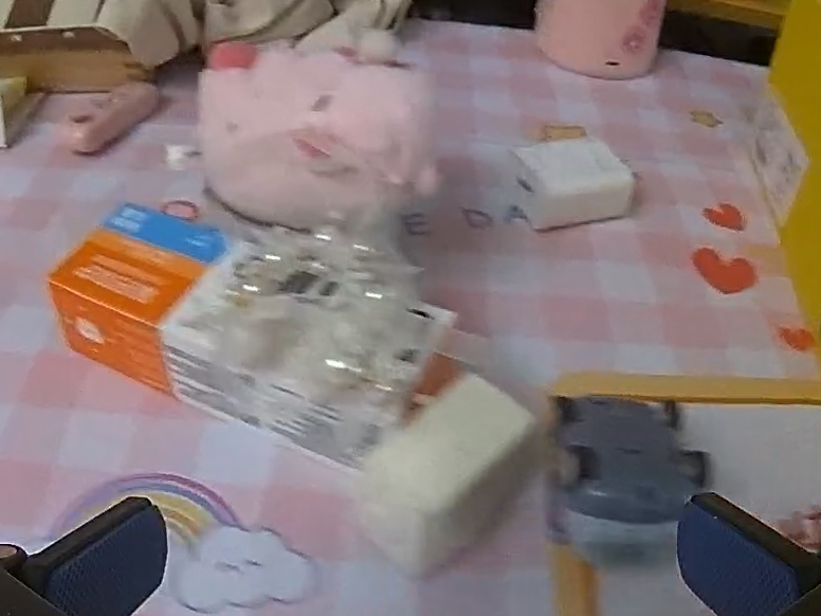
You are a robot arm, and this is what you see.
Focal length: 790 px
If the box drawn around the car is expanded until it covers the white foam block at (449, 471) too, which vertical edge of the box stays where it was, the left or right one?
Answer: right
To centre the car in the photo, should the camera be panned left or right?
Answer: right
If a crop mistakenly cut the part of the chessboard at (25, 3) out of the photo, which half was kept, left or right?
Answer: right
